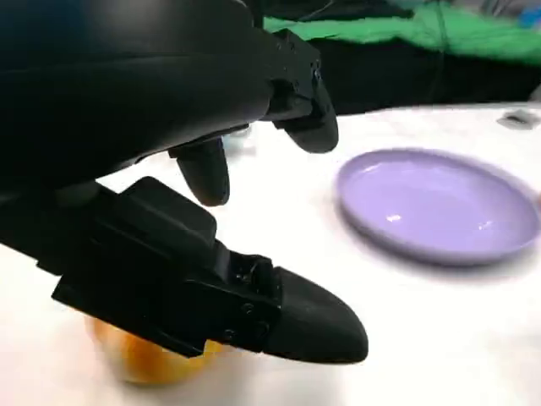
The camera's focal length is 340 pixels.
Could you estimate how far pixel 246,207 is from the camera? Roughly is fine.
Roughly 14 in
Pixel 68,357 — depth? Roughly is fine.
Roughly 9 in
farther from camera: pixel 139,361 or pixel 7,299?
Pixel 7,299
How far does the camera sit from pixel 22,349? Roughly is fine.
Roughly 9 in
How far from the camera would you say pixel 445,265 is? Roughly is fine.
Roughly 11 in
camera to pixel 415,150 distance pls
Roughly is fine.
Roughly 16 in
